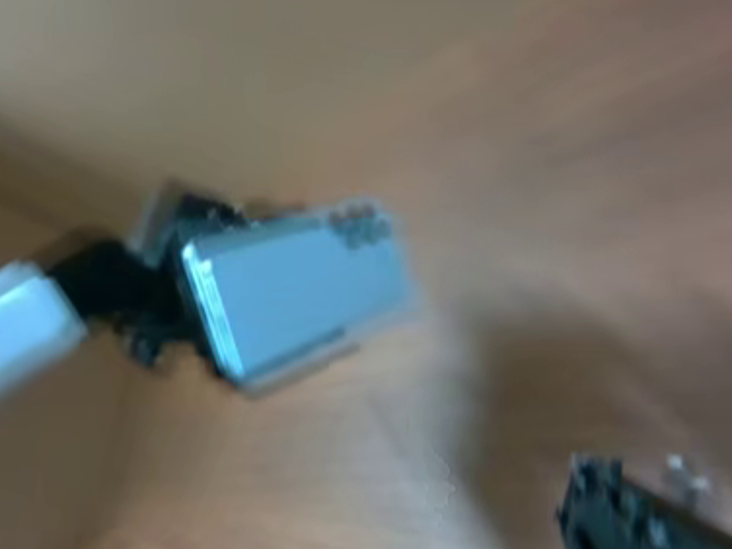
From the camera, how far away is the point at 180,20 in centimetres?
73.1

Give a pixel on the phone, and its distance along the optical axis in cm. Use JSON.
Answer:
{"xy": [296, 296], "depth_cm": 34.0}

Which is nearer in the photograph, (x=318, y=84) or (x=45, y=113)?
(x=318, y=84)

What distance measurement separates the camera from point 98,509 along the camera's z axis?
3.178 feet

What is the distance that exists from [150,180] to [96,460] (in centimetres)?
48.8

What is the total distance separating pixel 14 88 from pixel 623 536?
1014 mm

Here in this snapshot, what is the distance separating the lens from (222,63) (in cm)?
78.7

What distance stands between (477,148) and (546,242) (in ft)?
0.526

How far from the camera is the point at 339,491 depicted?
586 millimetres

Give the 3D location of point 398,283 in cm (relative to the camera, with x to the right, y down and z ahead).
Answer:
(1.8, 0.5, 39.4)

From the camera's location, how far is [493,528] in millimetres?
460

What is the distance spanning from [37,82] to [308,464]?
0.666 meters

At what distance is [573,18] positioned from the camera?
0.641m

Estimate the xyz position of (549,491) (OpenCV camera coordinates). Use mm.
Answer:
(118, 142, 443)

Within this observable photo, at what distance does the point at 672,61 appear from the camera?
52.9cm

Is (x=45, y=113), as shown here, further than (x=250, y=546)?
Yes

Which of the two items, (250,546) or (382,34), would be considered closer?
(250,546)

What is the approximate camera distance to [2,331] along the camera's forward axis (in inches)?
14.43
